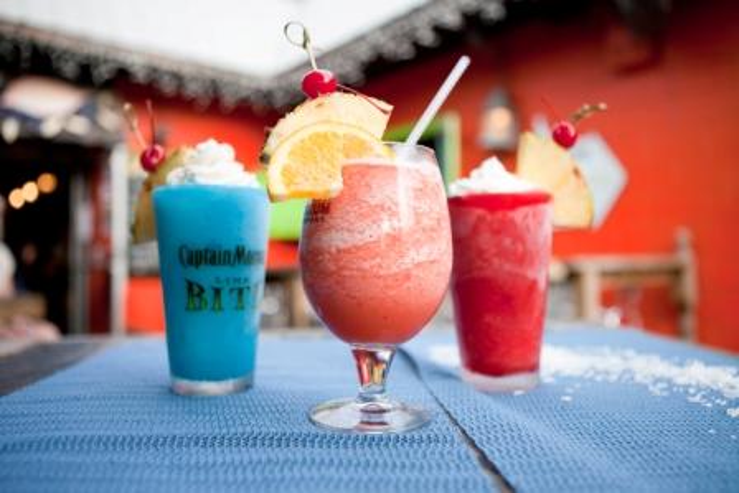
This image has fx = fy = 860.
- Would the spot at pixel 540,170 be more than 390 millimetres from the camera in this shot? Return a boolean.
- True
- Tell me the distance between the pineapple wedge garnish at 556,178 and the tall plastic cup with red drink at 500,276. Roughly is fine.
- Around 94 millimetres
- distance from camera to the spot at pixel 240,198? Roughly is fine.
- Around 592 millimetres
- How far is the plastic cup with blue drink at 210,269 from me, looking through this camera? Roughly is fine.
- Around 582 millimetres
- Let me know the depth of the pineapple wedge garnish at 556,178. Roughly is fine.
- Around 655 millimetres
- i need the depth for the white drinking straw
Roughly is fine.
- Around 574 millimetres
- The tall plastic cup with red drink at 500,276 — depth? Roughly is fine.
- Around 621 millimetres
